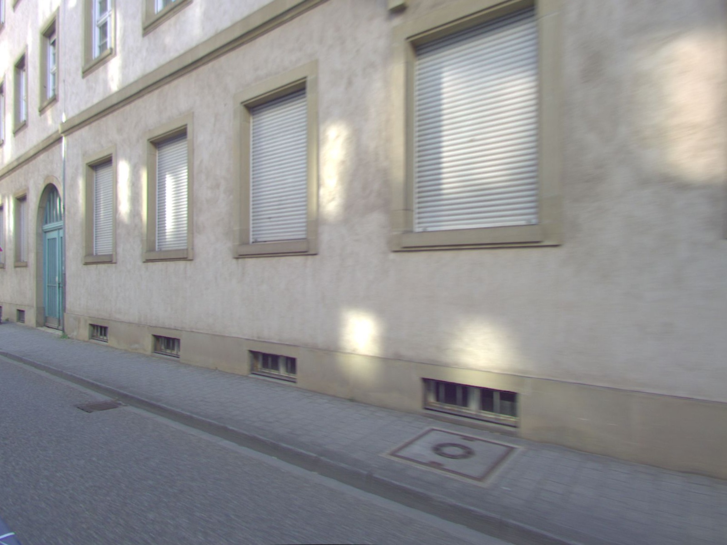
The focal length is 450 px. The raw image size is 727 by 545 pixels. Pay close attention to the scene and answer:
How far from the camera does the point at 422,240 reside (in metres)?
4.73

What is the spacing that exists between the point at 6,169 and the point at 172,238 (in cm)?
1089

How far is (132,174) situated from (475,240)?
706cm

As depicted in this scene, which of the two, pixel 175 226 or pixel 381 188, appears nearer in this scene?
pixel 381 188

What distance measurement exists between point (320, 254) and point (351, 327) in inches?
39.1

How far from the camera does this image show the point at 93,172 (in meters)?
9.94

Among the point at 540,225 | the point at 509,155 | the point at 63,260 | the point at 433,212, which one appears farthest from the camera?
the point at 63,260

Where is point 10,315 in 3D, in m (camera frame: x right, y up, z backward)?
(-11.61, -1.37, -14.08)

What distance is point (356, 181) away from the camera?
17.2 ft

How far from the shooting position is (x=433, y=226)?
193 inches

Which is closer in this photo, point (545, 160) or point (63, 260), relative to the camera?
point (545, 160)

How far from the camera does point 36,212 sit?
12.3 metres

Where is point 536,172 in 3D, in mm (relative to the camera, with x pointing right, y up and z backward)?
(1594, 898, -4335)

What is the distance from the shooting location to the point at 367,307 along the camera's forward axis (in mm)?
5164

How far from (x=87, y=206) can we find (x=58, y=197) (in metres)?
1.91

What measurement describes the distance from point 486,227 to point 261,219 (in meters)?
3.29

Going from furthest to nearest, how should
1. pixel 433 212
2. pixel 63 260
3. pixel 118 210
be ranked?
pixel 63 260
pixel 118 210
pixel 433 212

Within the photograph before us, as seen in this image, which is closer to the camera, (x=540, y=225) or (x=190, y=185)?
(x=540, y=225)

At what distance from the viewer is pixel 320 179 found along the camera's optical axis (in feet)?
18.4

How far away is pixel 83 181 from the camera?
32.2 ft

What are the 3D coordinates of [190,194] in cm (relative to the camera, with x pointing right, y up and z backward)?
(-284, 126, -725)

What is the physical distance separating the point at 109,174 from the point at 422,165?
25.1 feet

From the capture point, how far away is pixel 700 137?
11.5 ft
